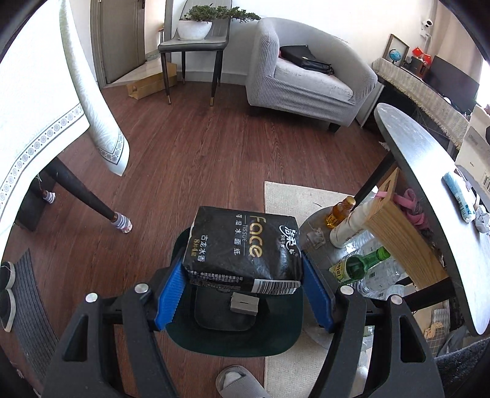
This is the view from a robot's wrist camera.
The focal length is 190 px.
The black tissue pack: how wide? 6.8 cm
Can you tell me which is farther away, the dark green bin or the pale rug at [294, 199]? the pale rug
